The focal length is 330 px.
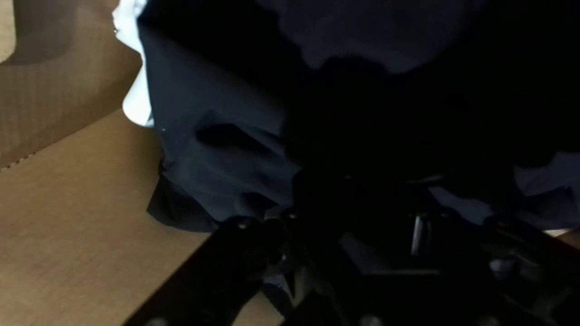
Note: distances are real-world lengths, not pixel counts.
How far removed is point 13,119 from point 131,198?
0.294 ft

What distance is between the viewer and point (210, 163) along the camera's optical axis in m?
0.169

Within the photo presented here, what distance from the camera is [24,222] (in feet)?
0.709

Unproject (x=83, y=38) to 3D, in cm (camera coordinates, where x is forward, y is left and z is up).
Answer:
(22.7, 14.2, 8.6)

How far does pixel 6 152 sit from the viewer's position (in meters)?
0.228

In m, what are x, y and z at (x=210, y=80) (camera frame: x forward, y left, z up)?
(0.141, 0.034, 0.035)

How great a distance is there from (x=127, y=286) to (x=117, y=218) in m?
0.051

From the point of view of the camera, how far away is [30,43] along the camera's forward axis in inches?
7.64

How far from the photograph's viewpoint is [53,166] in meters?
0.245

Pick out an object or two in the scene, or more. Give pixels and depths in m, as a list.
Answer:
- dark cloth (218, 153): 0.162 m
- brown box floor (90, 212): 0.237 m

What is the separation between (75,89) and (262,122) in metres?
0.186

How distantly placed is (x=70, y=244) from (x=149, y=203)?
0.057 metres

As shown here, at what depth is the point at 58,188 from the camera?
238 millimetres

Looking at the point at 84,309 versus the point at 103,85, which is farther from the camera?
the point at 103,85

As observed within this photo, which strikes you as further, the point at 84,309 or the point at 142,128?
the point at 142,128

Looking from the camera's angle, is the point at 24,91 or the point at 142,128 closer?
the point at 24,91

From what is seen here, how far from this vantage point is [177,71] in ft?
0.466

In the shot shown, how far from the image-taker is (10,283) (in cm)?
19.4
